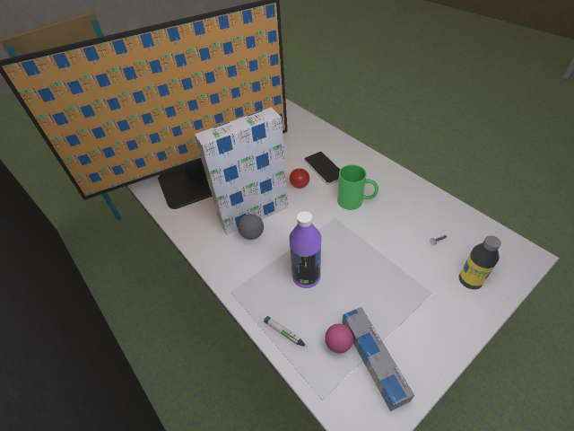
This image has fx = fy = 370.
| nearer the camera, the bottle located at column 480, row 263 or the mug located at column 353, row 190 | the bottle |
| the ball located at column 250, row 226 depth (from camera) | 920 millimeters |
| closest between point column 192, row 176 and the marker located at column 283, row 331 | the marker located at column 283, row 331 |
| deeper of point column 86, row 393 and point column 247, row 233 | point column 247, row 233 |
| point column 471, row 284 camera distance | 824 millimeters |
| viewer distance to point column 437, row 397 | 691 millimeters |
